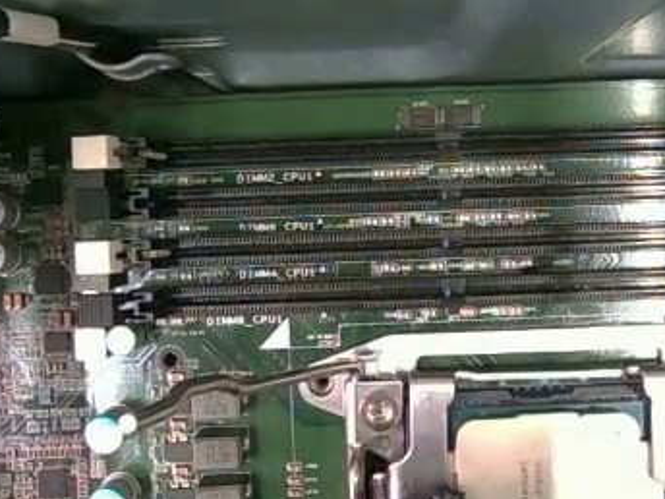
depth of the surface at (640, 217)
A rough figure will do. 6 inches
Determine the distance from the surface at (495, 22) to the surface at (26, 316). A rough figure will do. 5 inches
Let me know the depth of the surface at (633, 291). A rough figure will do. 6 inches
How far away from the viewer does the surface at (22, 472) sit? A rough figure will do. 7 inches
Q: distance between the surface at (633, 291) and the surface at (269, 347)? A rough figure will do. 3 inches
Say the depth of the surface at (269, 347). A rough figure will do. 7 inches
